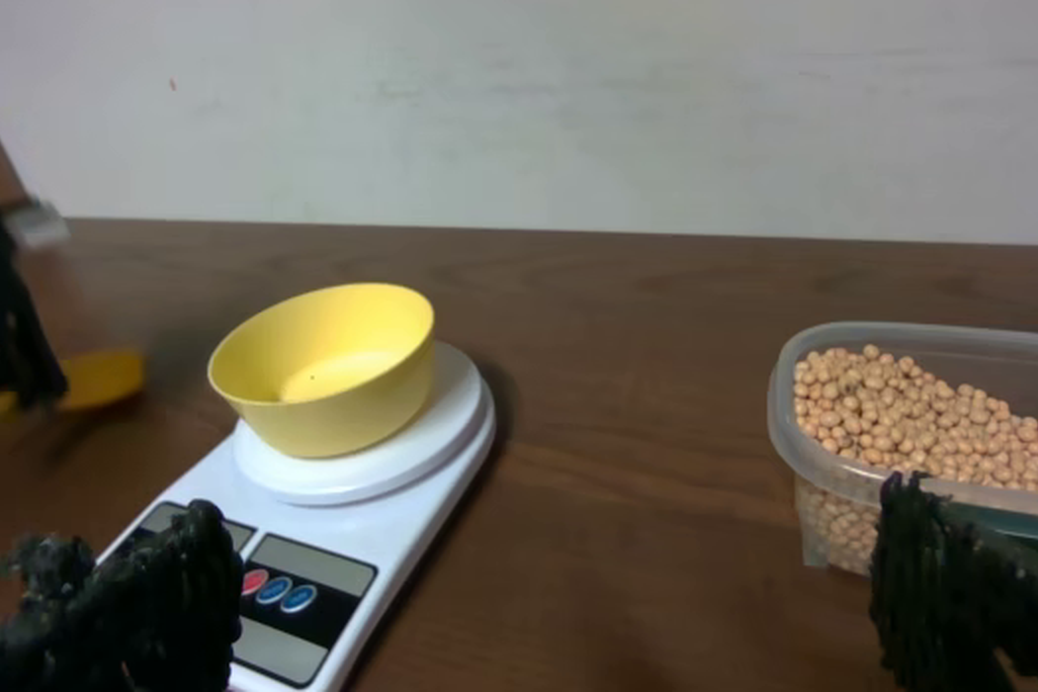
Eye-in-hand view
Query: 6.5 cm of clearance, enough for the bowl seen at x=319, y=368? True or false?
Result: false
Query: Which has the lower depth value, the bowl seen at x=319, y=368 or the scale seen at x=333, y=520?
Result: the scale
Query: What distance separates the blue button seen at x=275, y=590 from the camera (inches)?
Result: 11 in
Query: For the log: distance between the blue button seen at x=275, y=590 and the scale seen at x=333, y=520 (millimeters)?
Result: 40 mm
